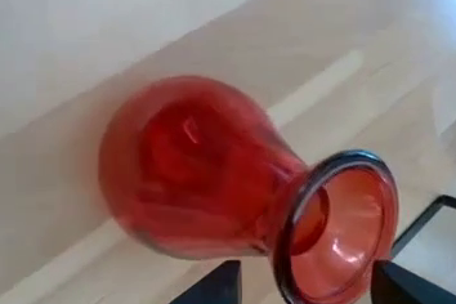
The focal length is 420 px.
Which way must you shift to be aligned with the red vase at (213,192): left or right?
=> Left.
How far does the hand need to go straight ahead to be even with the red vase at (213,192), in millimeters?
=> 26 mm.
